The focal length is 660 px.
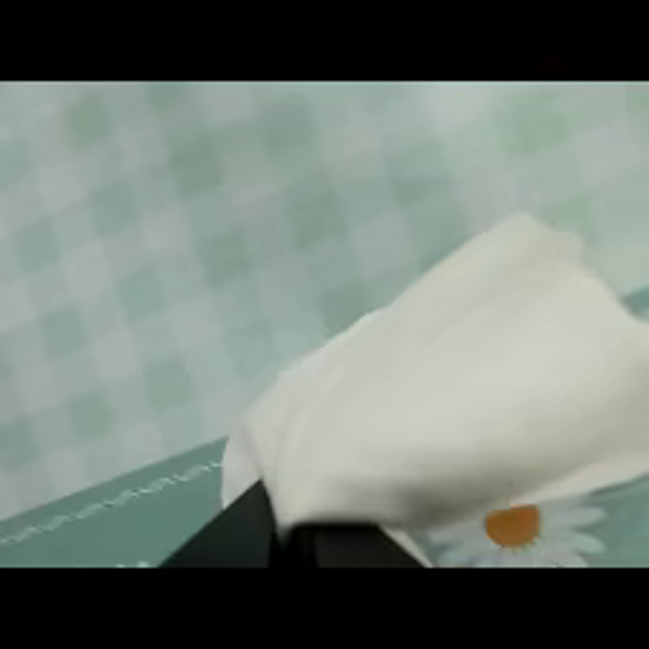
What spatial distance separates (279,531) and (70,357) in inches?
18.79

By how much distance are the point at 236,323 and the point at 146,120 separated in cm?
19.0

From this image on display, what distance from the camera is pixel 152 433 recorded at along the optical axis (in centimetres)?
58.1

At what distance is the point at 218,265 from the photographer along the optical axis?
21.83 inches

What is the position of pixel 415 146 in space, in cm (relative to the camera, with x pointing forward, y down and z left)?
(50.4, -16.3, -10.2)

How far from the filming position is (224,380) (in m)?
0.561

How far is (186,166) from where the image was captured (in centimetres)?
55.1

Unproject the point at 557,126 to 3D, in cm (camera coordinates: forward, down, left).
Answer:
(47.5, -16.7, -19.7)

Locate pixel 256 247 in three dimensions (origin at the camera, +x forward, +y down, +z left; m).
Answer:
(0.544, -0.093, 0.021)

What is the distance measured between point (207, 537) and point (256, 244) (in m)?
0.422

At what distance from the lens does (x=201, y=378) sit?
0.566 m

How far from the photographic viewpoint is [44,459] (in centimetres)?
61.0

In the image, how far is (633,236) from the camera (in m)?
0.464

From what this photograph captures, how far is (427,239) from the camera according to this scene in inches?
19.93

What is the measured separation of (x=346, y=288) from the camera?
527 mm

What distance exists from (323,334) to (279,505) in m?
0.380

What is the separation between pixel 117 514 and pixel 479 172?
0.415m

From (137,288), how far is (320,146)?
0.639ft
